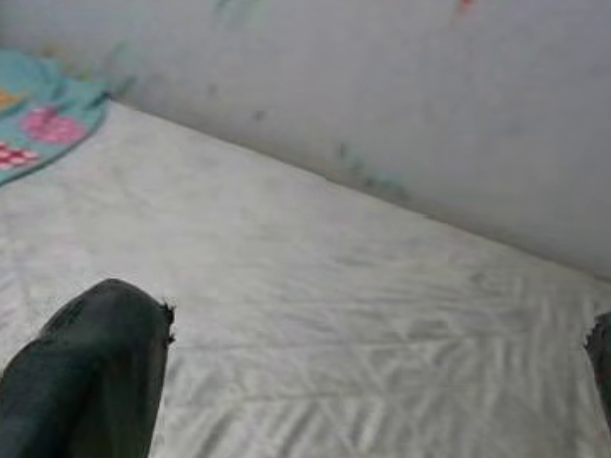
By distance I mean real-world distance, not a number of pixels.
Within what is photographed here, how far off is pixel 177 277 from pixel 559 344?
57.6 cm

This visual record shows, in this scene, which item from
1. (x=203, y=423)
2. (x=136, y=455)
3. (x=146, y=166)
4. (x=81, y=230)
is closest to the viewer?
(x=136, y=455)

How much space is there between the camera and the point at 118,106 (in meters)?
1.48

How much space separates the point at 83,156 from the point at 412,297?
2.027ft

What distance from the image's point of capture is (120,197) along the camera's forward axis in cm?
110.6

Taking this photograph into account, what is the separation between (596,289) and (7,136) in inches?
41.97

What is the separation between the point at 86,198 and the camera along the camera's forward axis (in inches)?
42.26

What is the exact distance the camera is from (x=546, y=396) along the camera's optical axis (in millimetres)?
887

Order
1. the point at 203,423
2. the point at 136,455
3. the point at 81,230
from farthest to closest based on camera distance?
the point at 81,230, the point at 203,423, the point at 136,455

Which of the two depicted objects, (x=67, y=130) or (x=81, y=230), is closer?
(x=81, y=230)

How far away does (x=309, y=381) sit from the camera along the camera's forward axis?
79.5 cm

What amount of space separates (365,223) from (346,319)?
0.34 m

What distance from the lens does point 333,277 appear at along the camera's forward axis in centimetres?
103.4

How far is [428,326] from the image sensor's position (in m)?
0.97

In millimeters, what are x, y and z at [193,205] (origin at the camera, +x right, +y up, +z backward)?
(-185, 36, -1146)

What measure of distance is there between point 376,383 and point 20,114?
85.7 cm

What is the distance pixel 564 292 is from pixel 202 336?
682 millimetres

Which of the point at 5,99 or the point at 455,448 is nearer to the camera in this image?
the point at 455,448

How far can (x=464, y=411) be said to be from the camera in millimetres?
815

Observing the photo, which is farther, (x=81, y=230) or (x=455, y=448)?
(x=81, y=230)

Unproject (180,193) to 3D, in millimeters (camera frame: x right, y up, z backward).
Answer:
(-212, 56, -1176)

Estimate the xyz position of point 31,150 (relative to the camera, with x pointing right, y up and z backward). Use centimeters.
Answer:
(-45.8, 12.9, -117.3)

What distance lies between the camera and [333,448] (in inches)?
27.64
